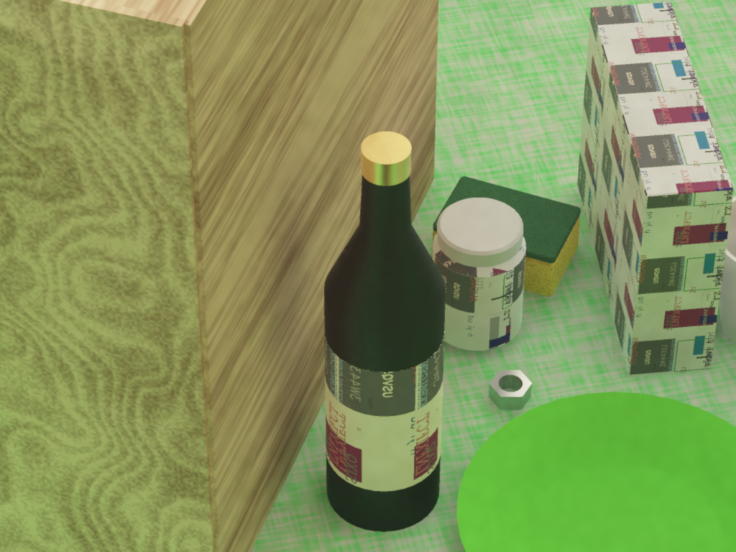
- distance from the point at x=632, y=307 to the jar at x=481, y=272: 11 centimetres
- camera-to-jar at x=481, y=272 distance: 179 centimetres
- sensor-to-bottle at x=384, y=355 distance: 161 centimetres
